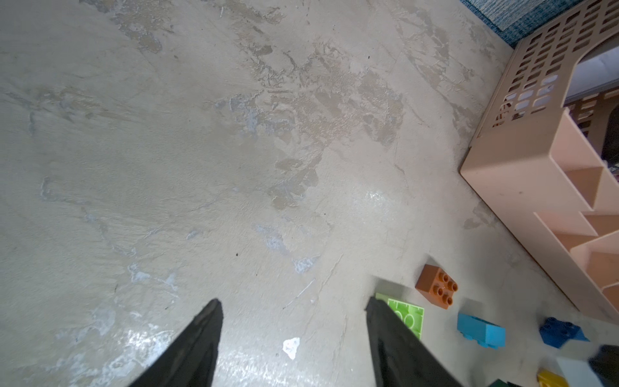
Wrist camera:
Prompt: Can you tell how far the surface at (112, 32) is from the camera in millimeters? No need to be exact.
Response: about 184 mm

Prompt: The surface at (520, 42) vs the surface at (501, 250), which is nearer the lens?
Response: the surface at (501, 250)

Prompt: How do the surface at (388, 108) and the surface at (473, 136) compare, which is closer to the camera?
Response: the surface at (388, 108)

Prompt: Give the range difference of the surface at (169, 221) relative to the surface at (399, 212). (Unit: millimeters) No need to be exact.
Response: about -75 mm

